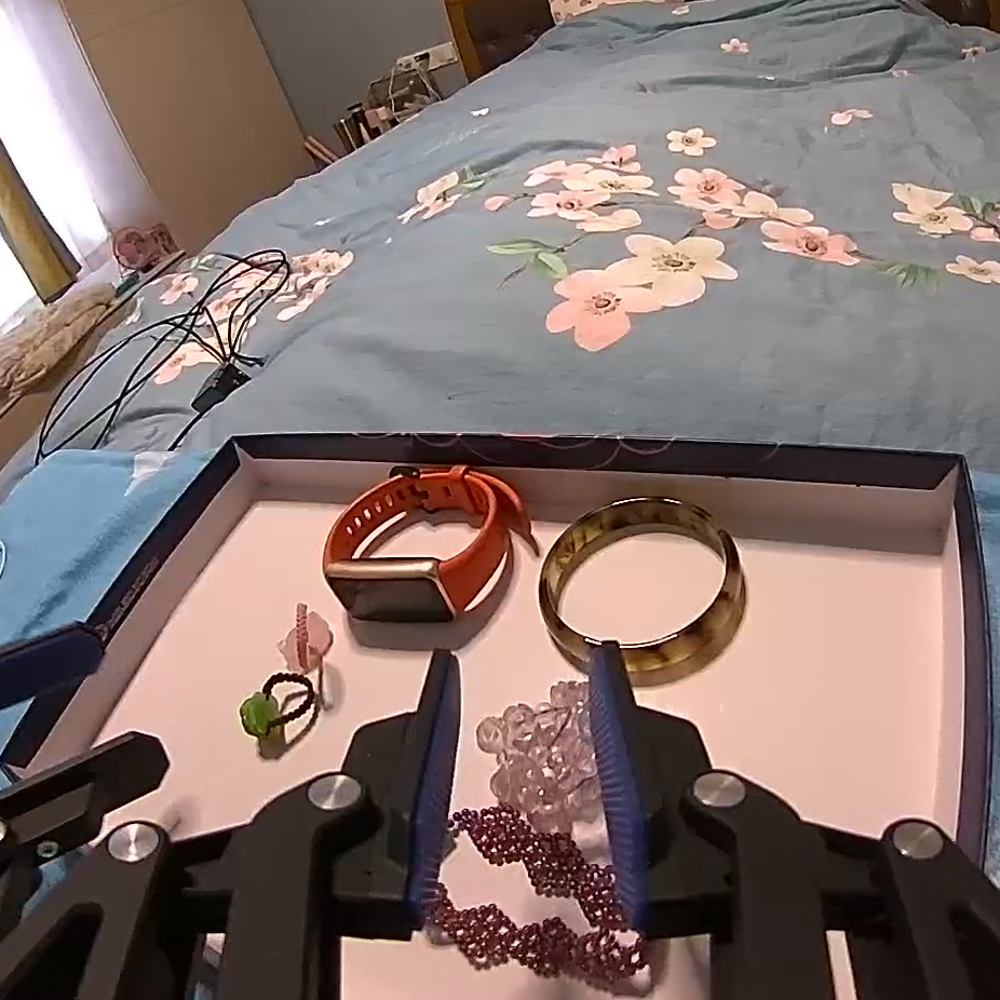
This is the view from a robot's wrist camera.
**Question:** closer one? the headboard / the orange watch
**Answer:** orange watch

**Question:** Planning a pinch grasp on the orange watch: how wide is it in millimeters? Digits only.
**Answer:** 68

